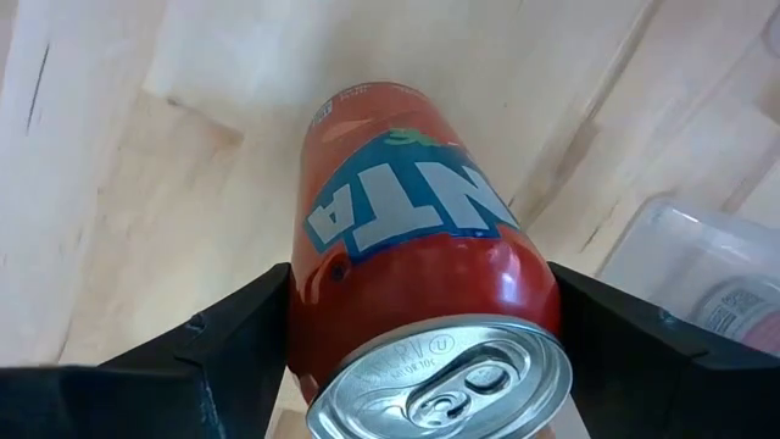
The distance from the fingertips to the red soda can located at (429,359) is 3.8 centimetres.
